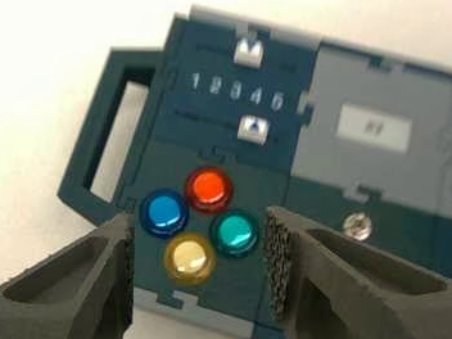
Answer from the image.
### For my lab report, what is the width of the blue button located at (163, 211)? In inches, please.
1.2in

